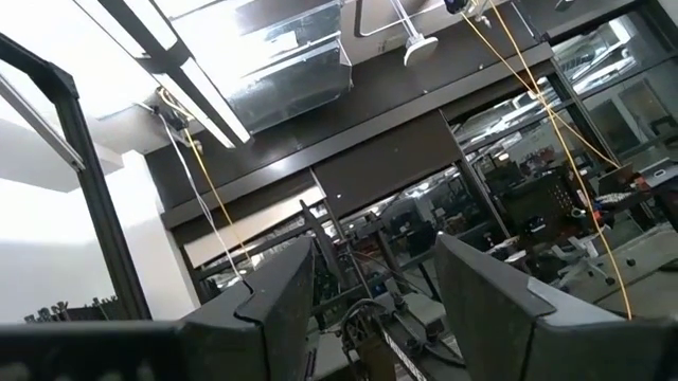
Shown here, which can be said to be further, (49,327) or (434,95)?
(434,95)

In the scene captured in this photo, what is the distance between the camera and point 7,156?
260.3cm

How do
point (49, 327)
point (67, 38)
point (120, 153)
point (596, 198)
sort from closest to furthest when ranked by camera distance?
point (49, 327) → point (67, 38) → point (596, 198) → point (120, 153)

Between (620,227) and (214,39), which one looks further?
(620,227)

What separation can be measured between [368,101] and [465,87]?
115.3cm

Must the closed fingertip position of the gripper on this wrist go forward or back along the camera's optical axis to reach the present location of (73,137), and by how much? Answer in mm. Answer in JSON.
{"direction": "forward", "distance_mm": 593}

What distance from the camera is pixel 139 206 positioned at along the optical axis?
3.661 m

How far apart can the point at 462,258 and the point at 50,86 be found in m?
0.970

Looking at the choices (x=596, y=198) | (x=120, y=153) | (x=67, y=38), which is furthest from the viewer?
(x=120, y=153)

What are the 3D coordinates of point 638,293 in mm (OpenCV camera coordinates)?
(2531, 889, 2943)

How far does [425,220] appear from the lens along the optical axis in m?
3.868

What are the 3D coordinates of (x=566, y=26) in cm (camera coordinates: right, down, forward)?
(267.5, -199.5, 412.7)

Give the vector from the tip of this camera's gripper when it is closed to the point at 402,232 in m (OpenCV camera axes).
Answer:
(0.619, 0.441, 3.733)

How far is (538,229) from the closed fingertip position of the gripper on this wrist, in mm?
2605

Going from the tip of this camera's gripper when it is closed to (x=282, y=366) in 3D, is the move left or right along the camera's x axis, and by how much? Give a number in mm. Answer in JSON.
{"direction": "left", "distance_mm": 24}

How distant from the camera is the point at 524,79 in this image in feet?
13.303

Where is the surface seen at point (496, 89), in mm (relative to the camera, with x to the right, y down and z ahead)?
(1779, -1202, 4041)

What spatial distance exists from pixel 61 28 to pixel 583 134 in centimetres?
503.1

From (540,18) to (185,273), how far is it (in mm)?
5072

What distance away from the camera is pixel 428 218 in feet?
12.706

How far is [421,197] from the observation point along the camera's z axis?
154.10 inches

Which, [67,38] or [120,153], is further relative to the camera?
[120,153]

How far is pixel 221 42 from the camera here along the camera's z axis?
2.524 metres

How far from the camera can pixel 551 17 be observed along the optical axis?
414.5 cm

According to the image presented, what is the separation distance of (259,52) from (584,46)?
4014mm

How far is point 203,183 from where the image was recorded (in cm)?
383.0

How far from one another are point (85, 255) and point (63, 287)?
0.334m
